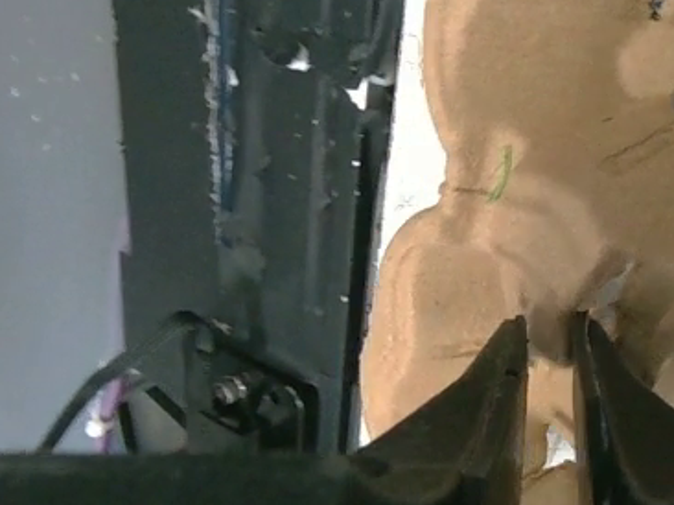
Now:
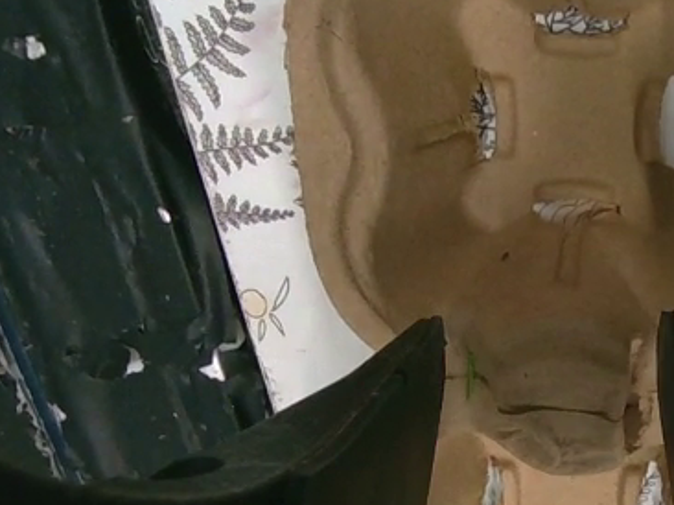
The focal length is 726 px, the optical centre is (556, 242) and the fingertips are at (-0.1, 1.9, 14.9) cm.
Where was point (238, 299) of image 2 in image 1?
[400, 40]
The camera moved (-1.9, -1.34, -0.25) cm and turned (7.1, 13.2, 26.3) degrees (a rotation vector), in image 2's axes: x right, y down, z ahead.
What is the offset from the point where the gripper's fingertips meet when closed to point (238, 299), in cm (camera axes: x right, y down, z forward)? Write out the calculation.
Same point in image 1: (400, 40)
Lens distortion: small
Corrected for the turn = (400, 40) rotated by (-7.1, -13.2, -26.3) degrees = (163, 253)
Shift in x = 163 - 238 = -75 px
Pixels from centre = 163 - 556 = -393 px
Depth = (focal length · move right - pixels from centre · move ahead) / shift = (726 · (-1.9) - (-393) · (-0.25)) / (-75) = (-1379.4 - 98.25) / (-75) = -1477.65 / (-75) = 19.7 cm
Right of the camera = (x - centre x) · depth / focal length = (238 - 556) · 19.7 / 726 = -8.6 cm
Down from the camera = (y - centre y) · depth / focal length = (299 - 242) · 19.7 / 726 = 1.5 cm
From the fingertips = (right, down, depth) - fingertips = (-8.6, 1.5, 19.7) - (-0.1, 1.9, 14.9) = (-8.5, -0.4, 4.8) cm
Is that point where the fingertips would close? no
